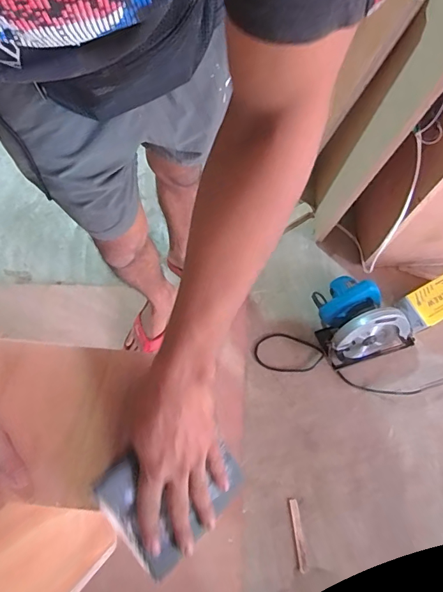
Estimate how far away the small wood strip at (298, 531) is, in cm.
102.4
